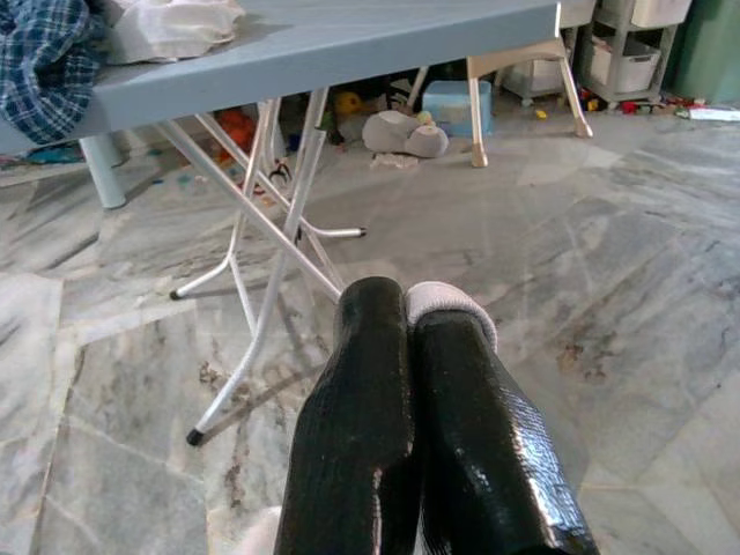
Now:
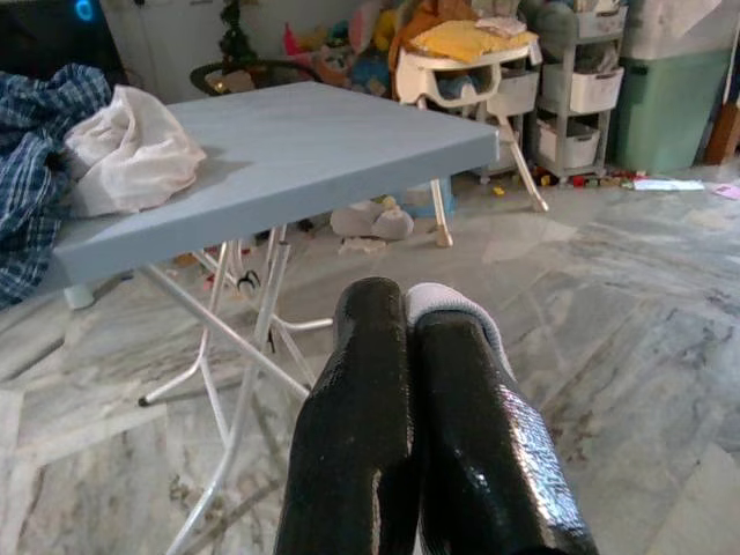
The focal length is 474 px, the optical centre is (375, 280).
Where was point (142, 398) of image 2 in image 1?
[173, 292]
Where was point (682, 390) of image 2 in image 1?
[713, 318]
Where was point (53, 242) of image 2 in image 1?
[92, 80]
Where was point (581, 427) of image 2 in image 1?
[602, 346]
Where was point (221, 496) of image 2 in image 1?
[247, 383]
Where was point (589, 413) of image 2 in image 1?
[612, 333]
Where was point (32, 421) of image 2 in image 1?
[72, 306]
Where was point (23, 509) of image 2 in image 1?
[68, 380]
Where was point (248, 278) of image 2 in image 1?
[279, 171]
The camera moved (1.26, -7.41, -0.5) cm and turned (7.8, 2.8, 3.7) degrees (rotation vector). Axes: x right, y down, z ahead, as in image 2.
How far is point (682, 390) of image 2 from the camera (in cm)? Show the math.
Match in image 1: (713, 318)
Lens distortion: small
With the camera's turn undone = (713, 318) rotated by (-7.8, -2.8, -3.7) degrees = (688, 361)
Shift in y = 361 - 390 = -29 px
Pixels from centre = 361 - 280 = 81 px
Depth = (focal length × move down - pixels from centre × move ahead) / shift = (474 × (-7.41) - 81 × (-0.5)) / (-29) = (-3512.34 - (-40.5)) / (-29) = -3471.84 / (-29) = 119.7 cm
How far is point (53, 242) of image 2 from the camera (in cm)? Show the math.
Match in image 1: (92, 80)
Lens distortion: small
With the camera's turn undone = (92, 80) rotated by (-7.8, -2.8, -3.7) degrees = (63, 166)
Shift in y = 166 - 242 = -76 px
Pixels from centre = 166 - 280 = -114 px
Depth = (focal length × move down - pixels from centre × move ahead) / shift = (474 × (-7.41) - (-114) × (-0.5)) / (-76) = (-3512.34 - 57) / (-76) = -3569.34 / (-76) = 47.0 cm
